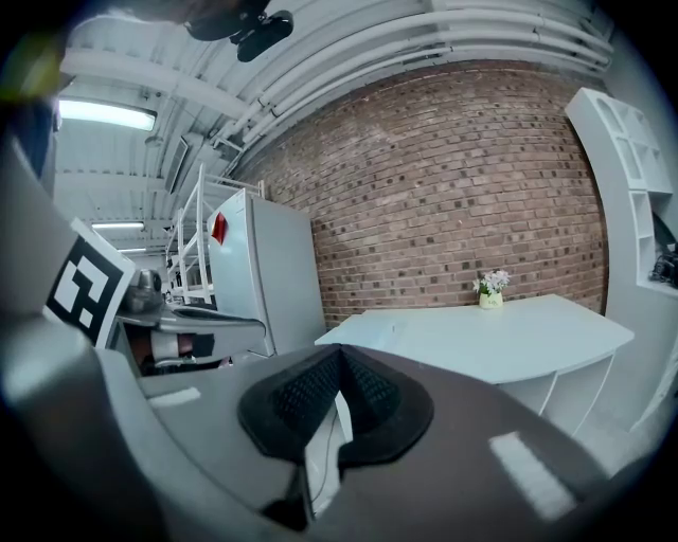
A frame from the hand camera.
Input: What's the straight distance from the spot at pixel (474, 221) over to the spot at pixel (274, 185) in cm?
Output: 161.8
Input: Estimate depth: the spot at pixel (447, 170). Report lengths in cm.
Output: 73.9
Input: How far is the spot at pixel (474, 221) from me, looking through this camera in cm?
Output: 71.0
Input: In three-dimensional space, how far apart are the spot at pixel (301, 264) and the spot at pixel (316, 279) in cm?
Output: 18.5
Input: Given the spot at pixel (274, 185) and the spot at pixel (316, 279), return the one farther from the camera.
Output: spot at pixel (274, 185)
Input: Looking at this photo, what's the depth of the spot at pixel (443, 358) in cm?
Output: 41.7
